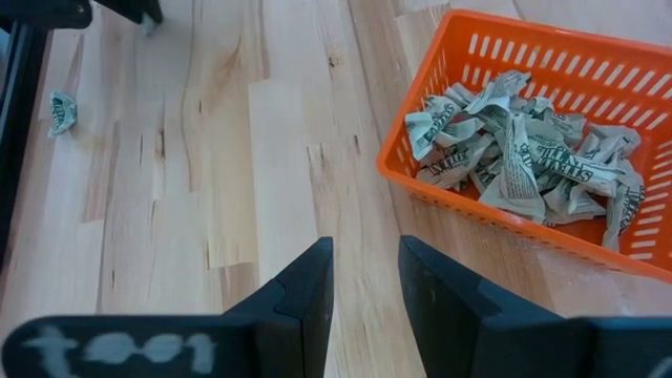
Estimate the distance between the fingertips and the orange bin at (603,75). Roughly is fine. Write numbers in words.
eighteen centimetres
